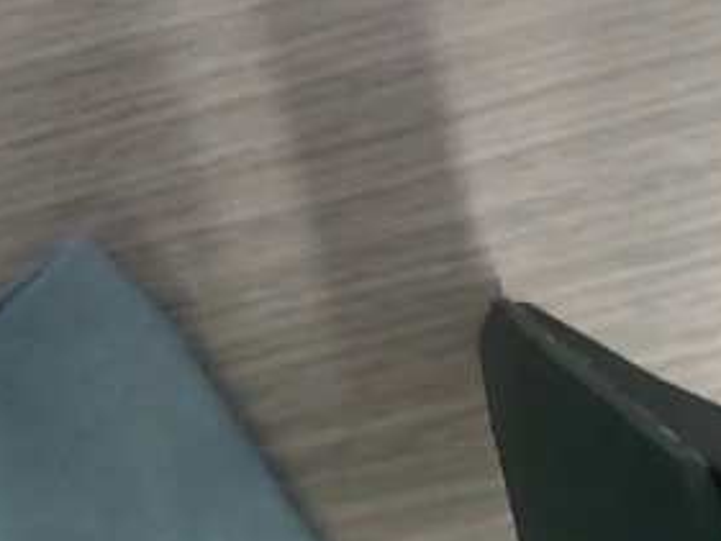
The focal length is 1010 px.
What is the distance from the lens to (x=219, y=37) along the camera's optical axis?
14.9 centimetres

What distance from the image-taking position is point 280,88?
0.15m

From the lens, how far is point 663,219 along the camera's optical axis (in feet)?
0.53

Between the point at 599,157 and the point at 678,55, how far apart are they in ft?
0.06

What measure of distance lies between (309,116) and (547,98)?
36mm

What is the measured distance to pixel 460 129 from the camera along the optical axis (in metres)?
0.16

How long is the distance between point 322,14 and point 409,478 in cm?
7.3

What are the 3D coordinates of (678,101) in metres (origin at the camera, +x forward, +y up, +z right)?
(0.159, 0.026, 0.048)

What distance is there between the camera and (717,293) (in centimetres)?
16.4

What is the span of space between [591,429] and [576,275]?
52 millimetres

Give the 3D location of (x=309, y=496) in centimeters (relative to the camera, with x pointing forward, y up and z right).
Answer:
(16.2, -3.5, -0.8)

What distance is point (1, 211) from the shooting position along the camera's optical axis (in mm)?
148

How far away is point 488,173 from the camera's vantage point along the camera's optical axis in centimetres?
15.7

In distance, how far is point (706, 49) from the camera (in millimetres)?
159

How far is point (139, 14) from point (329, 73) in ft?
0.10

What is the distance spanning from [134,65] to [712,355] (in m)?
0.10

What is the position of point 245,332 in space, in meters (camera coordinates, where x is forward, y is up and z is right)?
(0.156, -0.009, -0.018)

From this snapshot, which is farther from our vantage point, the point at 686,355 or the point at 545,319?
the point at 686,355

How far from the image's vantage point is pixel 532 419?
0.13 meters

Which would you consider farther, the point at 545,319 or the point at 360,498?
the point at 360,498
